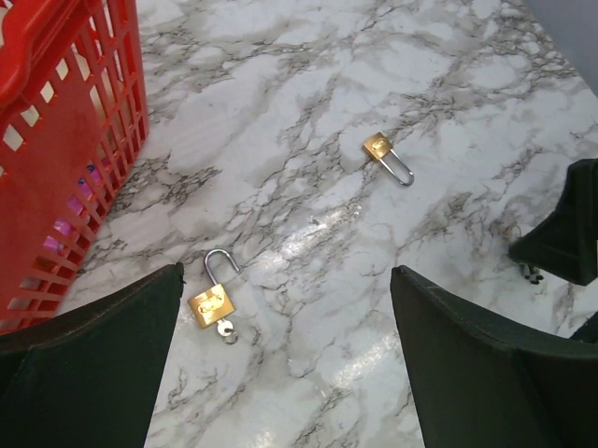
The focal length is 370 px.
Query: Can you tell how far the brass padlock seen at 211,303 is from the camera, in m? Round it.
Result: 0.35
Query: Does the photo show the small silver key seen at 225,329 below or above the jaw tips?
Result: below
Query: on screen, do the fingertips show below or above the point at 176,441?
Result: above
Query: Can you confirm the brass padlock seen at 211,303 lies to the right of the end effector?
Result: no
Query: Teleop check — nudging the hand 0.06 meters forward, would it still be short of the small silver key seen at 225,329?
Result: yes
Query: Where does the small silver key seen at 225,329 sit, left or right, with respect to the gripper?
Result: left
